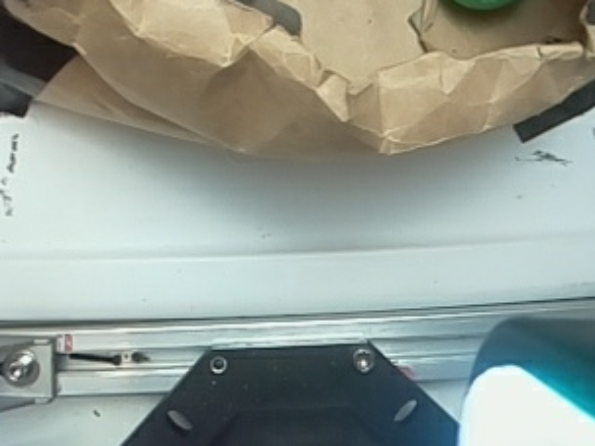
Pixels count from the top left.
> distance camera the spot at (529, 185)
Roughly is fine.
12 inches
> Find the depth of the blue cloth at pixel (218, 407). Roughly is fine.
I can't tell, because I don't see any blue cloth.
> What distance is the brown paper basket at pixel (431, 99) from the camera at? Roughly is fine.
8 inches
